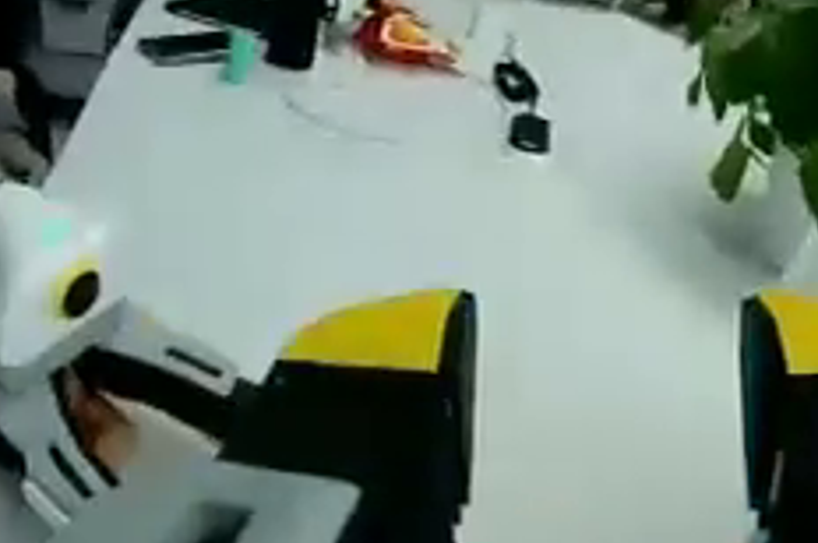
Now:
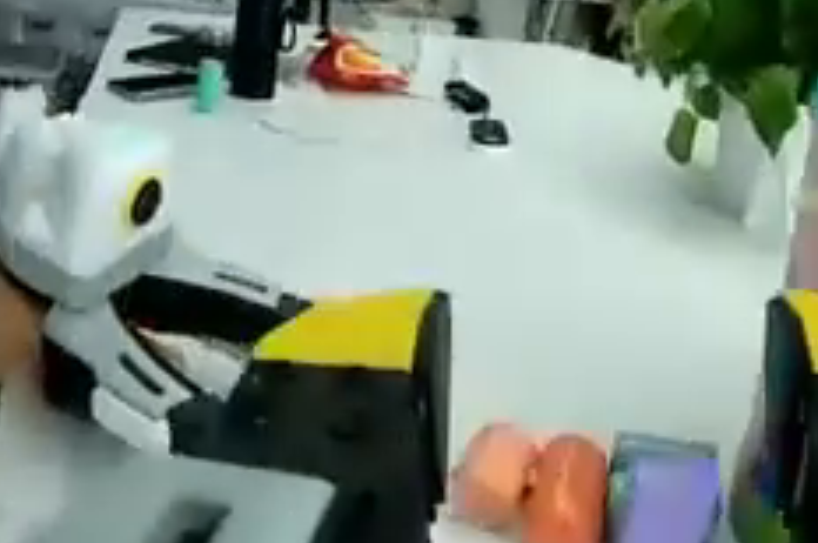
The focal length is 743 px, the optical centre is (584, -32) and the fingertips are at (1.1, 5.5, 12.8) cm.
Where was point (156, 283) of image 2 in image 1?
[108, 357]
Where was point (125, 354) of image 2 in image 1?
[56, 446]
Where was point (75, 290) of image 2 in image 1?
[8, 375]
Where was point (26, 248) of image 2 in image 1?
out of view
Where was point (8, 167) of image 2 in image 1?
out of view
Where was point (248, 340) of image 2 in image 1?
[206, 418]
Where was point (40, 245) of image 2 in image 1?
out of view
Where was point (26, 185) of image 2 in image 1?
out of view
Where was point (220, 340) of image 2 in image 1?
[178, 416]
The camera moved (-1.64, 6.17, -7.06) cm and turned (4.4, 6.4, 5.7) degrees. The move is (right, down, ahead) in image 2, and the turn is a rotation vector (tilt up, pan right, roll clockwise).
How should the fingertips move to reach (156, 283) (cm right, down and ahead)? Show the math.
Match in image 1: (108, 357)
Lens distortion: too large to triangulate
Depth ≈ 26.6 cm
Right of the camera ≈ -18.9 cm
Down from the camera ≈ 13.9 cm
Offset = (right, down, depth) − fingertips = (-18.9, 13.9, 26.6) − (1.1, 5.5, 12.8) = (-20.0, 8.4, 13.8) cm
Between the fingers? no
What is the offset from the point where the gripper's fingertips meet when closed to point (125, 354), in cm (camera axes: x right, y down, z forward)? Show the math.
Match in image 1: (56, 446)
Lens distortion: too large to triangulate
Depth ≈ 21.2 cm
Right of the camera ≈ -17.3 cm
Down from the camera ≈ 14.6 cm
Offset = (right, down, depth) − fingertips = (-17.3, 14.6, 21.2) − (1.1, 5.5, 12.8) = (-18.4, 9.1, 8.4) cm
Between the fingers? no
